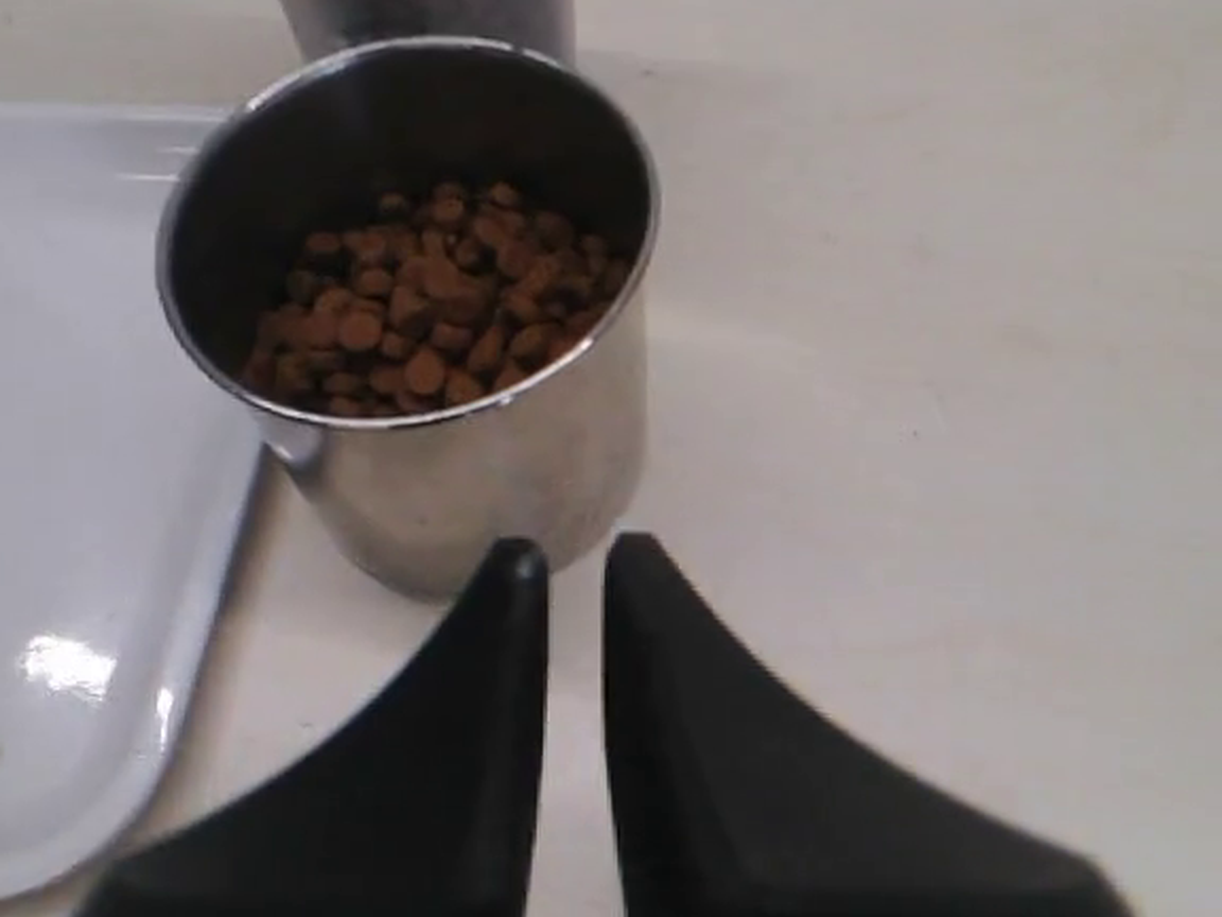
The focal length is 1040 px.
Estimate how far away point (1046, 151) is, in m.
0.279
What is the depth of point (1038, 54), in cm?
30.0
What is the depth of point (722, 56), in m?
0.311
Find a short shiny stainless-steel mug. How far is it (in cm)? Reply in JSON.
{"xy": [412, 495], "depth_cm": 17.7}
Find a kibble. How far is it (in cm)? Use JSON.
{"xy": [427, 308], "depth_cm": 19.5}
